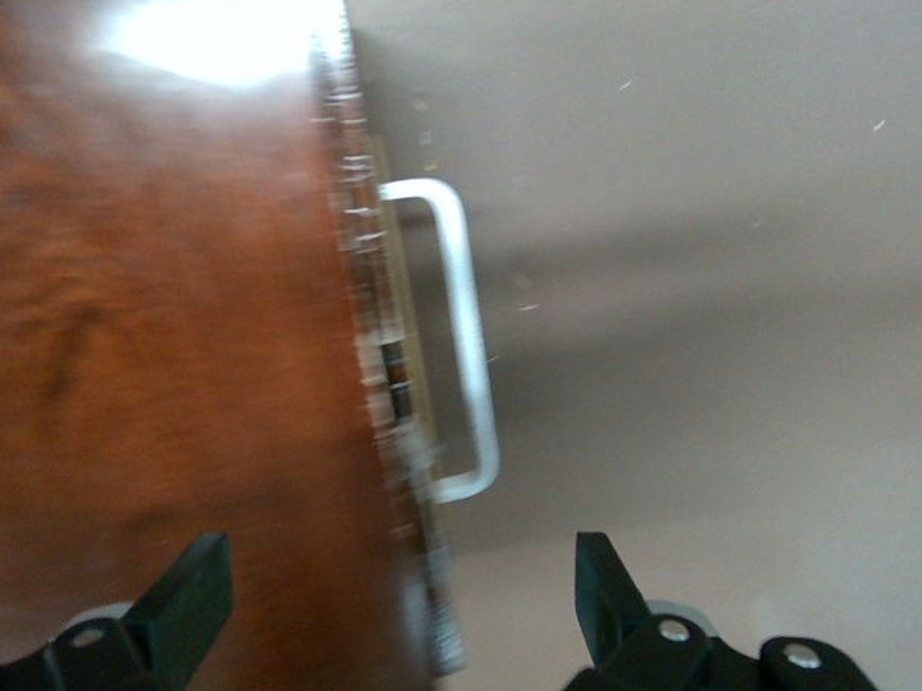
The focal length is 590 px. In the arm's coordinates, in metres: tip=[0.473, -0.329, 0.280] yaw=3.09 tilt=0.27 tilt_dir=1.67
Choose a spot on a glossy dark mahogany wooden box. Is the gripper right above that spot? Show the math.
Glossy dark mahogany wooden box: pixel (170, 310)
Going straight down, the gripper lands at: (406, 404)
Gap right in the picture ≈ -0.087 m
Gap up in the picture ≈ 0.050 m
Picture right, in the arm's axes = (cos(yaw), sin(yaw)) = (cos(3.09), sin(3.09)) = (-0.999, 0.052)
Picture up, in the arm's axes = (-sin(yaw), cos(yaw)) = (-0.052, -0.999)
Move = gap right * picture right + gap up * picture up = -0.087 * (-0.999, 0.052) + 0.050 * (-0.052, -0.999) = (0.084, -0.054) m
Goal = tip + move = (0.473, -0.329) + (0.084, -0.054) = (0.557, -0.383) m
Length of the move = sqrt(0.084^2 + (-0.054)^2) = 0.100 m
Lined up (within 0.02 m)? 0.100 >= 0.02, so no
